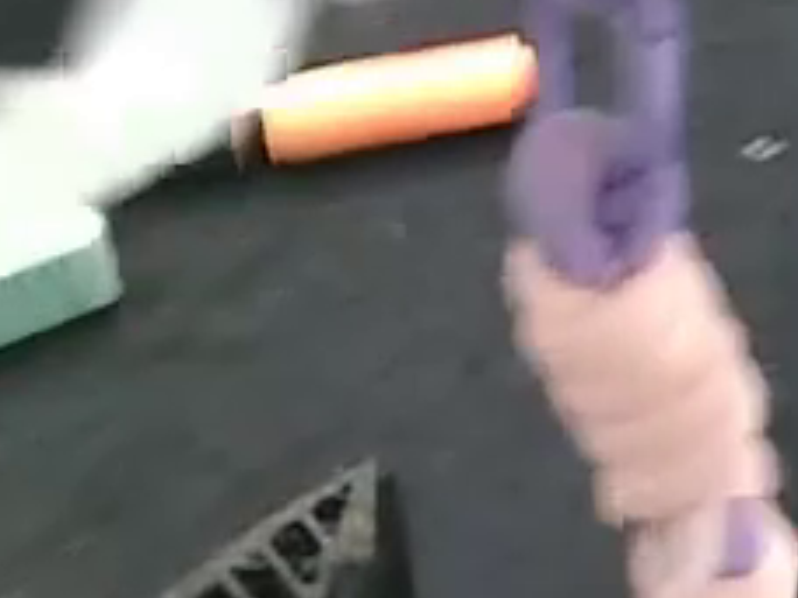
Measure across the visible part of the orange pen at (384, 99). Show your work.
Real size ~ 1.4 cm
Endpoints: (377, 58), (393, 144)
Size in the image = sqrt((393 - 377)**2 + (144 - 58)**2) = 87 px
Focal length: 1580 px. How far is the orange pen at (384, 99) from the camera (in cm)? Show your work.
Distance from the camera = focal length * real size / size in the image = 1580 * 1.4 / 87 = 25.4 cm
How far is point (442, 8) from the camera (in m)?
0.27
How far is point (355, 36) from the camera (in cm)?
26.3
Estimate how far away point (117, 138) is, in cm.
6.8
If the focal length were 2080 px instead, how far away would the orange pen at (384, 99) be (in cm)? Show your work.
Distance from the camera = focal length * real size / size in the image = 2080 * 1.4 / 87 = 33.5 cm
